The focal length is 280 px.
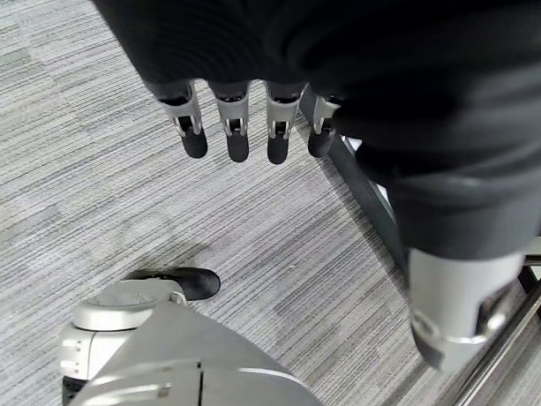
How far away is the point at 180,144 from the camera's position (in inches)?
24.90

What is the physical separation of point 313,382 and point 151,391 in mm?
626

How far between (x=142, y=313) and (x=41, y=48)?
2.097 ft

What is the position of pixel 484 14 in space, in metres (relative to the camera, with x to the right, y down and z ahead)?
(0.033, -0.029, 0.043)

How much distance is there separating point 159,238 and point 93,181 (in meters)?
0.171

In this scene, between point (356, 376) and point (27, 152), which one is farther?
point (356, 376)

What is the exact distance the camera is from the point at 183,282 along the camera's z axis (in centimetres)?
55.2

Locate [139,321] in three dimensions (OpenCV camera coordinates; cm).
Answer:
(-12.3, 11.2, 25.7)

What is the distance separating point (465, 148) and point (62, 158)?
26.88 inches

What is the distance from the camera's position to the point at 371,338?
0.677 meters

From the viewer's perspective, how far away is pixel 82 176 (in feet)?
1.856

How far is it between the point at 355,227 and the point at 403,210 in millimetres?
676

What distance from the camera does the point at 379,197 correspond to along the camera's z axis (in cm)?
60.7

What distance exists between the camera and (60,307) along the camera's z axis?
509mm

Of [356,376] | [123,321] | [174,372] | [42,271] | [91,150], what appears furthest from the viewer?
[356,376]

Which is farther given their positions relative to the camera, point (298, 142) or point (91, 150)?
point (298, 142)

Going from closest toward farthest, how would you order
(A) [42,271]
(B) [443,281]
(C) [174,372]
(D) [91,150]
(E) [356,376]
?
(B) [443,281] < (C) [174,372] < (A) [42,271] < (D) [91,150] < (E) [356,376]

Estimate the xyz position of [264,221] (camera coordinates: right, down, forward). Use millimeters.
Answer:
(-15, 44, 654)

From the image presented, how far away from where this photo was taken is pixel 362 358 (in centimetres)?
65.9

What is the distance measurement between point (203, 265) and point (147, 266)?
0.110m

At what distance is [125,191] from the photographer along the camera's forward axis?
22.91 inches

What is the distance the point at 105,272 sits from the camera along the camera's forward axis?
0.542m

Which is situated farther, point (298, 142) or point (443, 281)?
point (298, 142)
